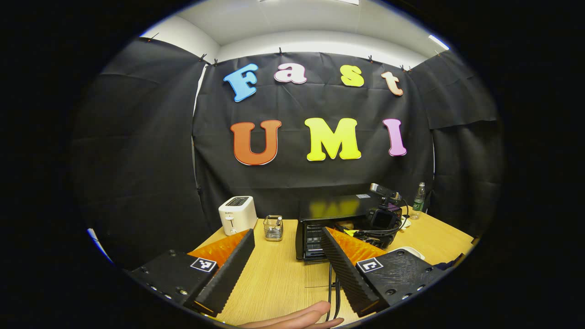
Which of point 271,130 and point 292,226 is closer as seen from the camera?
point 292,226

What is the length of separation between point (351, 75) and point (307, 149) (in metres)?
0.687

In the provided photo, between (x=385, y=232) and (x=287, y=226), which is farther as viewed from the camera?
(x=287, y=226)

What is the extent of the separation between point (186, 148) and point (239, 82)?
1.897 ft

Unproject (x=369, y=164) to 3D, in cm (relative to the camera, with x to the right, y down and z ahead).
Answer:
(47.3, -2.1, 78.3)

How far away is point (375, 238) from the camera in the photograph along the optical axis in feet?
0.951

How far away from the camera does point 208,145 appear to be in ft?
2.611

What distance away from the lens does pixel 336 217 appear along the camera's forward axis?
13.87 inches

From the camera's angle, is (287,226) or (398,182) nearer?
(287,226)

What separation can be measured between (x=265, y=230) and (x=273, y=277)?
9.71 inches

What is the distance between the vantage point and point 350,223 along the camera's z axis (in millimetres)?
343

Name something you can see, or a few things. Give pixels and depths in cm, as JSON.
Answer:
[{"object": "counter", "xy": [279, 274], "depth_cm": 31.4}]

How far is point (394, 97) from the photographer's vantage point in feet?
2.417

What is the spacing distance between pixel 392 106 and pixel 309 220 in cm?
100.1

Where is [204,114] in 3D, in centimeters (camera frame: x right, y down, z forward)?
(-56.6, -39.4, 78.0)

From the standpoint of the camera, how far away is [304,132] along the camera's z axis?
0.783 meters

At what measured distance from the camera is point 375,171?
0.784 m

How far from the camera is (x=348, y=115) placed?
0.771 metres
